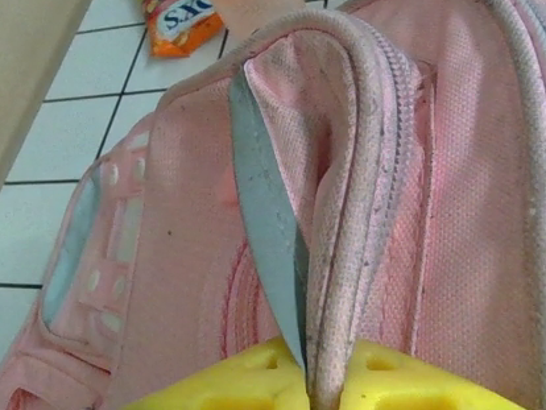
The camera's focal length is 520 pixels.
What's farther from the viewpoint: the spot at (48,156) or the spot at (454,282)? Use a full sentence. Of the spot at (48,156) and the spot at (454,282), the more remote from the camera is the spot at (48,156).
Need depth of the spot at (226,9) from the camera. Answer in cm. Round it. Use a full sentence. From where the picture was taken, the spot at (226,9) is about 41 cm away.
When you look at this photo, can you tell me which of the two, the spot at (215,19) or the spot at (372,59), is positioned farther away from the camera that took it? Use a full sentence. Comparing the spot at (372,59) and the spot at (215,19), the more distant object is the spot at (215,19).
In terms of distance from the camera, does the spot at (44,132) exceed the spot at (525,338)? Yes
